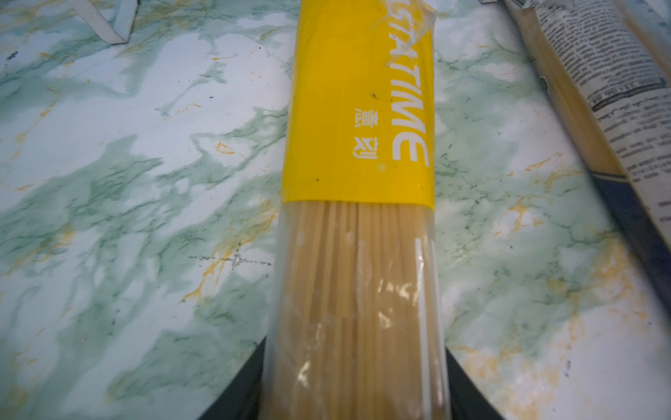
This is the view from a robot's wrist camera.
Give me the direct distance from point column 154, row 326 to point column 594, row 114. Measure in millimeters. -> About 236 mm.
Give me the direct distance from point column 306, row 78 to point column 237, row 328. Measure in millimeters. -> About 110 mm.
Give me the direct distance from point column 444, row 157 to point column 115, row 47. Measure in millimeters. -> About 238 mm.
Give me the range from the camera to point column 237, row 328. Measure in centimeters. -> About 10.3 cm.
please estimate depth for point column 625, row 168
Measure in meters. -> About 0.114 m.
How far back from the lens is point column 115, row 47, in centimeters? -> About 16.7 cm.
